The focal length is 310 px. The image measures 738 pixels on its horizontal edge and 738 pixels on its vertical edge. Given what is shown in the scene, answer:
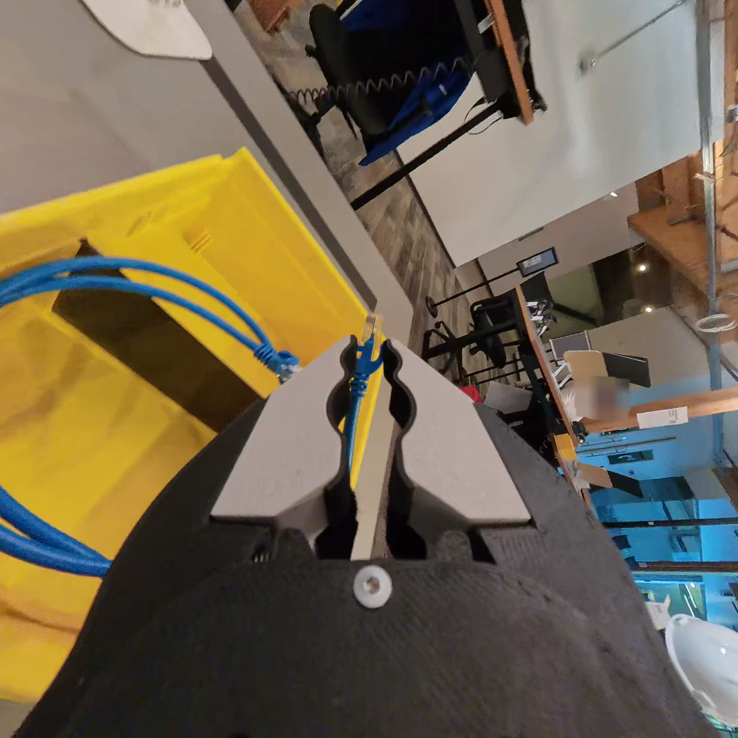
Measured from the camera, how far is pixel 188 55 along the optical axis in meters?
0.38

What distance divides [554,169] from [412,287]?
2.53 meters

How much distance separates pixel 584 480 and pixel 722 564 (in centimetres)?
388.4

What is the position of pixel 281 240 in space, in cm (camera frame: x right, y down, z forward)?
(-7.8, -11.5, 28.3)

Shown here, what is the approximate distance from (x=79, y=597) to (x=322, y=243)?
0.47 meters

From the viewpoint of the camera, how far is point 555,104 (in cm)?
343.5

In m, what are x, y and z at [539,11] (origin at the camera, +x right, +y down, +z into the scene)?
(1.629, -3.427, 3.030)

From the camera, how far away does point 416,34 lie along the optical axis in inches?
61.91

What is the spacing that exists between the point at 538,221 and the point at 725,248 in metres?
2.37

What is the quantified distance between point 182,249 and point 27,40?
169 mm

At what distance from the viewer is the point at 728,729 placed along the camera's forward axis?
3456 mm

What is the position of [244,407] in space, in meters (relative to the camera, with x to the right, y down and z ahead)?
(-0.091, 0.028, 0.229)

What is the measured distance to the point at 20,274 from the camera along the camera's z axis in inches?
5.12

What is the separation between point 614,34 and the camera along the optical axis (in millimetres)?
3053

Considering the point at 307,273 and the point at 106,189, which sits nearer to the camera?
the point at 106,189

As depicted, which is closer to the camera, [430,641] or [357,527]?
[430,641]

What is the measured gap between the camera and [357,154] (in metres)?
2.93

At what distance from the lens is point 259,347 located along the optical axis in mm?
191

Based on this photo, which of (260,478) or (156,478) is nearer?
(260,478)

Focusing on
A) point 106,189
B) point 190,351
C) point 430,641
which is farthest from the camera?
point 190,351

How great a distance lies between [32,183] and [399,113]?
80.39 inches

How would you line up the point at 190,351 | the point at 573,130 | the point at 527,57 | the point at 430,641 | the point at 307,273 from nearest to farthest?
the point at 430,641 → the point at 190,351 → the point at 307,273 → the point at 527,57 → the point at 573,130

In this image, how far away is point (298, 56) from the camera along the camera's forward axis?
2437 millimetres
